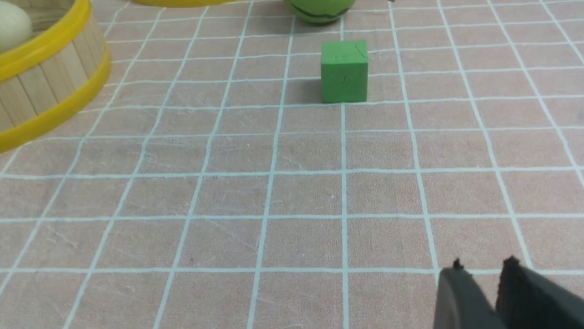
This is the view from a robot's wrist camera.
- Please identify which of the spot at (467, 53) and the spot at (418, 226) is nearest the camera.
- The spot at (418, 226)
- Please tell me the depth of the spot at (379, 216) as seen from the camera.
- 29.6 cm
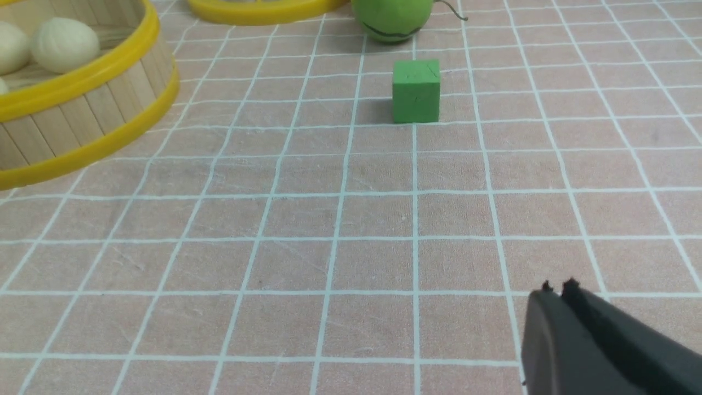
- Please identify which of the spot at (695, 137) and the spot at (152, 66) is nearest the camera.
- The spot at (695, 137)
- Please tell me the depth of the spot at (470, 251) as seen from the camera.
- 28.7 cm
